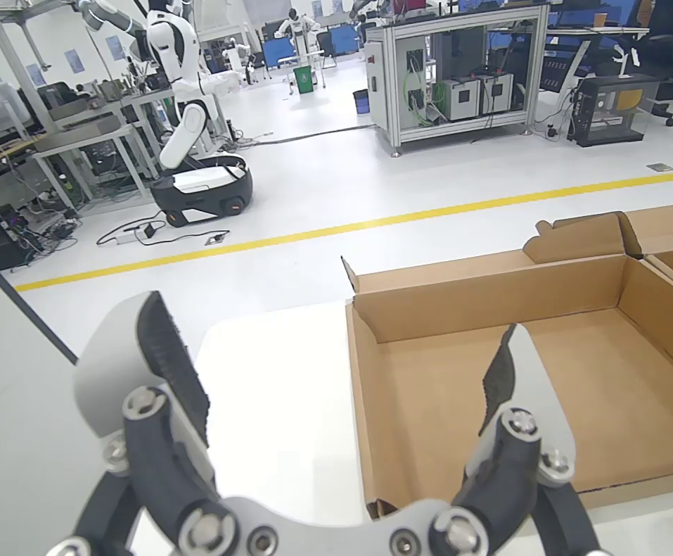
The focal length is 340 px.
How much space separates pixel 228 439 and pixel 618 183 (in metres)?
2.560

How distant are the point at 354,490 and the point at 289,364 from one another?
17.1 centimetres

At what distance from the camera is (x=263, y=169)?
3.244 m

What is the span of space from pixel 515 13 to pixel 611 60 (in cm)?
103.1

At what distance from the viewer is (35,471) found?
0.387 m

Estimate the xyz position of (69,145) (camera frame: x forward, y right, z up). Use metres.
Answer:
(2.995, -2.401, 1.202)

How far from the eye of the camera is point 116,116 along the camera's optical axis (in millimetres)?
3175

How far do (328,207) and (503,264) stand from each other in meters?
1.874

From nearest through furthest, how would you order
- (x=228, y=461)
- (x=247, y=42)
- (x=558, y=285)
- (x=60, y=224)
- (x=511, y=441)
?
(x=511, y=441), (x=228, y=461), (x=558, y=285), (x=60, y=224), (x=247, y=42)

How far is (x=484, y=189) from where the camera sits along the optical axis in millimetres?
2217

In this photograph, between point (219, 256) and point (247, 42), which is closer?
point (219, 256)

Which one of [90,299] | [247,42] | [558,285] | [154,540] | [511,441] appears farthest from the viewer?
[247,42]

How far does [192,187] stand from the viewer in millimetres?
2359

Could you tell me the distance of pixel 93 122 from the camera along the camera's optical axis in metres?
3.242

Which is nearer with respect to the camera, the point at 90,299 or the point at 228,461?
the point at 228,461

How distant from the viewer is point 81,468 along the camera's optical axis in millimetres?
454

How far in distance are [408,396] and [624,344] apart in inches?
9.31

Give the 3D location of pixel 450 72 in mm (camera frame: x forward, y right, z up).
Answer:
(2911, 951, 1711)

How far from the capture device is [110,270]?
7.304 feet

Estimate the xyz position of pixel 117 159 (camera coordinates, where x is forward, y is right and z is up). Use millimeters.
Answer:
(3507, -2283, 1237)

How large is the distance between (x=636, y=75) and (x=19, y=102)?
213.77 inches

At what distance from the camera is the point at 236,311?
5.382 ft

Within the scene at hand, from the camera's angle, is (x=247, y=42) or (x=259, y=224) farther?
(x=247, y=42)
